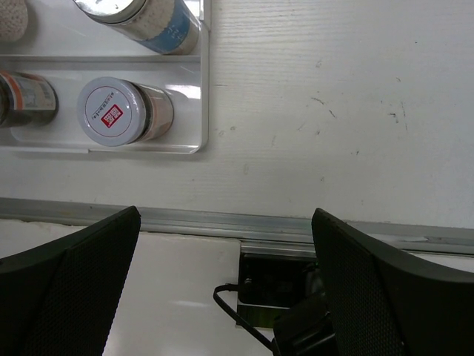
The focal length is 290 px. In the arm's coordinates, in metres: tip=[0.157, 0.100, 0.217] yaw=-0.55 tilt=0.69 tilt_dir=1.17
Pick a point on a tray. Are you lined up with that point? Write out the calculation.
Tray: pixel (67, 48)
Spot straight below the gripper: (254, 160)
Error right in the image ≈ -0.224 m
Error up in the image ≈ 0.132 m
Image right, in the arm's axes = (cos(yaw), sin(yaw)) = (cos(-0.55), sin(-0.55)) = (0.853, -0.523)
Image up, in the arm's axes = (-sin(yaw), cos(yaw)) = (0.523, 0.853)
Move = error right × image right + error up × image up = -0.224 × (0.853, -0.523) + 0.132 × (0.523, 0.853) = (-0.122, 0.230) m
Target = tip + move = (0.157, 0.100) + (-0.122, 0.230) = (0.035, 0.330) m
Distance to move = √((-0.122)² + 0.230²) = 0.260 m
Lined up (within 0.02 m)? 0.260 ≥ 0.02, so no
